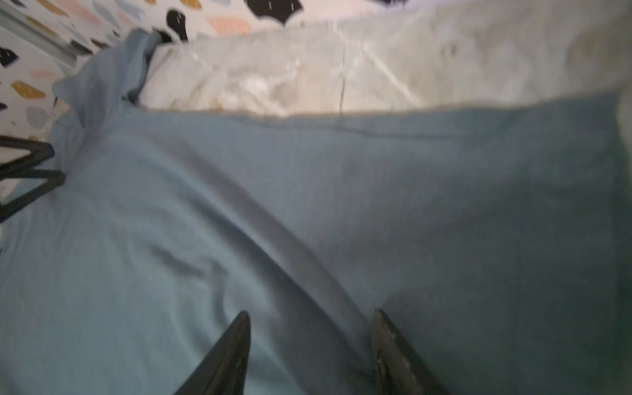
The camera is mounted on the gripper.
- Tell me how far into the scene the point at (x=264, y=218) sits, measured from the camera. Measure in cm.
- 13.8 cm
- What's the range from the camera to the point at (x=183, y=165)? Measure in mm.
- 188 mm
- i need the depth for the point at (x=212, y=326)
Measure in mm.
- 134 mm
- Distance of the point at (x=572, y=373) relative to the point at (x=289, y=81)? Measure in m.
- 0.187 m
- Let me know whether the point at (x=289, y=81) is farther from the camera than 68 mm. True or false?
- true
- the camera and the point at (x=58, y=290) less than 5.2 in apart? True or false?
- false
